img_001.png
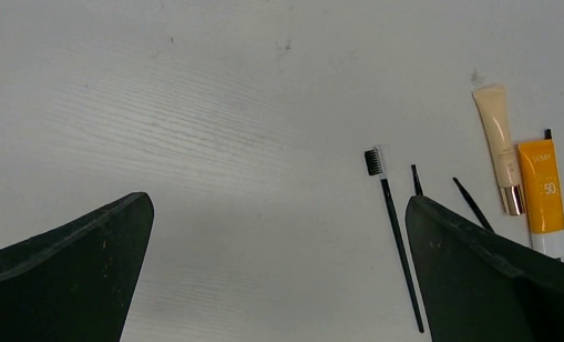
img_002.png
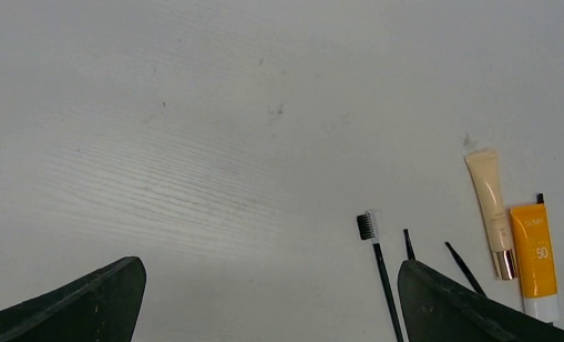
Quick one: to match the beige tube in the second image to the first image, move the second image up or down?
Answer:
up
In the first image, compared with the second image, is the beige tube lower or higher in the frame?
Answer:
higher
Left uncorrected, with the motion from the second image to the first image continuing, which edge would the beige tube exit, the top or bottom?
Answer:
top
